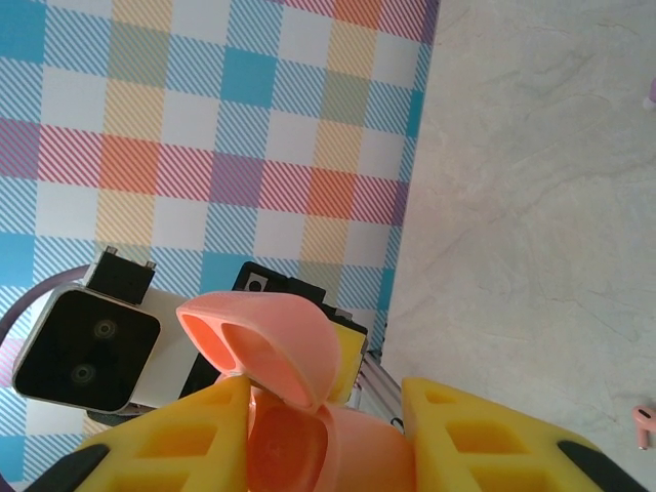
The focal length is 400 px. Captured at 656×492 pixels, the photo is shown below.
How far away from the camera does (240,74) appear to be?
0.681m

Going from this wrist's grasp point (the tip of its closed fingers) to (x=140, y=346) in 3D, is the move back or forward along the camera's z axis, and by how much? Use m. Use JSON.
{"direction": "forward", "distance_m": 0.070}

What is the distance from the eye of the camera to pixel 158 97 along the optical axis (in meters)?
0.653

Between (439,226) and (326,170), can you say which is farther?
(326,170)

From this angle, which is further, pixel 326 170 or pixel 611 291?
pixel 326 170

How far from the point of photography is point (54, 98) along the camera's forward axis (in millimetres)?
615

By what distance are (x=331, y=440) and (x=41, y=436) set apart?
838 millimetres

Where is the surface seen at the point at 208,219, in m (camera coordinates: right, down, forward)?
(-0.200, -0.048, 0.704)

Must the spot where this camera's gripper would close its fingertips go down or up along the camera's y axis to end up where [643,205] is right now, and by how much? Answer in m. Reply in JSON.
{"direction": "up", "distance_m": 0.069}

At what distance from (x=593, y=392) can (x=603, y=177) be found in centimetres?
18.9

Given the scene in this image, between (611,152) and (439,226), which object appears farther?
(439,226)

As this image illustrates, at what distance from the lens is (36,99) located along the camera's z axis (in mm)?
609

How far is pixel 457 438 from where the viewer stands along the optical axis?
0.067 meters

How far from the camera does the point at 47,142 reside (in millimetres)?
622

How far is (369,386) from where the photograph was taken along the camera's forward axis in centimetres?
77.9

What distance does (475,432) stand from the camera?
0.070 meters

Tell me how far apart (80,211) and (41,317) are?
22.94 inches

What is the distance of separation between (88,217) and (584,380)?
27.74 inches

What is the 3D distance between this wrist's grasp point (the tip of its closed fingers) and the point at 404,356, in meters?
0.608

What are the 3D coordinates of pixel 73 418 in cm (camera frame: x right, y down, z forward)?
(-43.8, 30.0, 69.9)

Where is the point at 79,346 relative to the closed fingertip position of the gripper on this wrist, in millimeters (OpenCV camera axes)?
(-94, 3, 58)

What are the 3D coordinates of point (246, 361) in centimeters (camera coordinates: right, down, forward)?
(-1.7, 2.6, 9.0)

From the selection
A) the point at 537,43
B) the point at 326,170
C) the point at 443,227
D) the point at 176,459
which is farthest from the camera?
the point at 326,170

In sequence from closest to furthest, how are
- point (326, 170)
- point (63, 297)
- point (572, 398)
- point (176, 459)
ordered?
point (176, 459) → point (63, 297) → point (572, 398) → point (326, 170)

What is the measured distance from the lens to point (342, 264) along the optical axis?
784 millimetres

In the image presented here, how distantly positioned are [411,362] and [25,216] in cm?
65.5

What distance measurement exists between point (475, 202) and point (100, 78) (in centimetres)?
59.5
